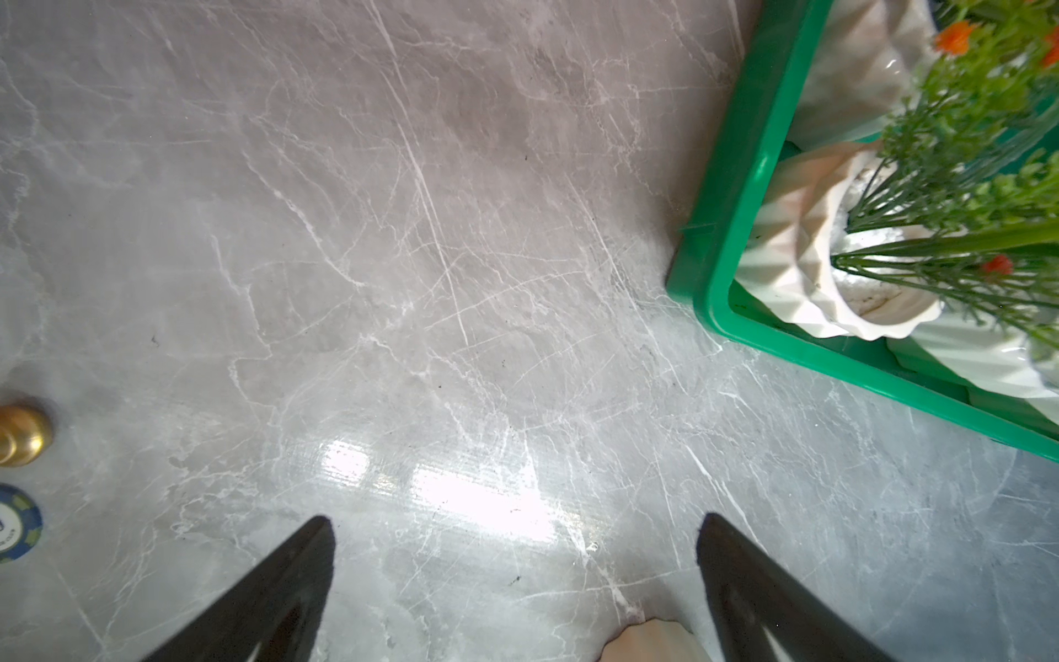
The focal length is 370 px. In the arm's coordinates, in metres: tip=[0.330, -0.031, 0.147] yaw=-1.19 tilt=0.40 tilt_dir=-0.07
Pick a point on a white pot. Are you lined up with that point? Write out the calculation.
White pot: pixel (785, 265)
Where the gripper would land: (479, 389)
Error right in the image ≈ 0.138 m
Error up in the image ≈ 0.068 m
Image right, in the arm's axes = (cos(yaw), sin(yaw)) = (cos(-1.19), sin(-1.19)) = (0.372, -0.928)
Image up, in the arm's axes = (-sin(yaw), cos(yaw)) = (0.928, 0.372)
Move = error right × image right + error up × image up = 0.138 × (0.372, -0.928) + 0.068 × (0.928, 0.372) = (0.114, -0.103) m
New position = tip + move = (0.330, -0.031) + (0.114, -0.103) = (0.444, -0.134) m
Length of the move = √(0.114² + (-0.103)²) = 0.154 m
Lined up (within 0.02 m)? 0.154 ≥ 0.02, so no
